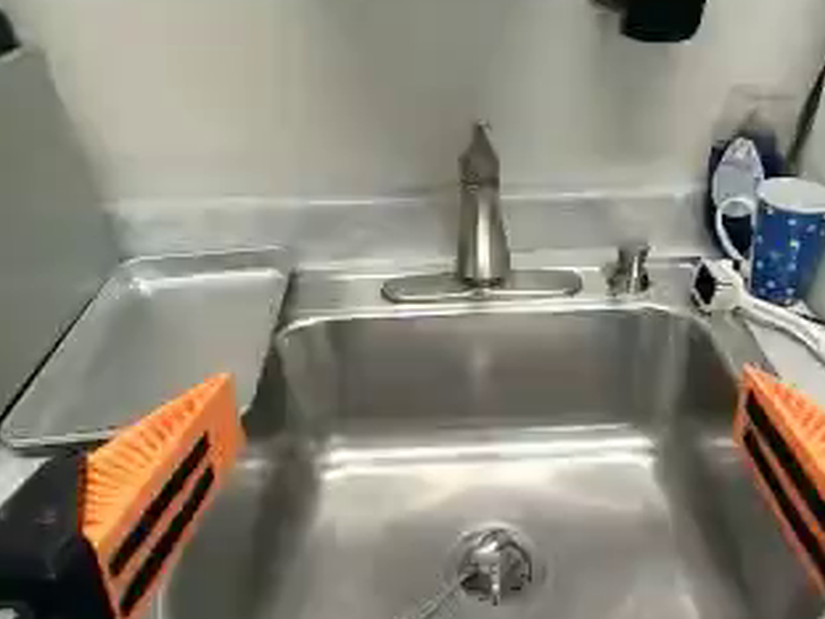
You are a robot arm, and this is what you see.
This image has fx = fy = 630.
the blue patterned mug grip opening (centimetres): 8
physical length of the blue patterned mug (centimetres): 15
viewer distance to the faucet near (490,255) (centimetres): 77
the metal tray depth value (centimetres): 79
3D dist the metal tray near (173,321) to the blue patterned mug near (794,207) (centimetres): 76
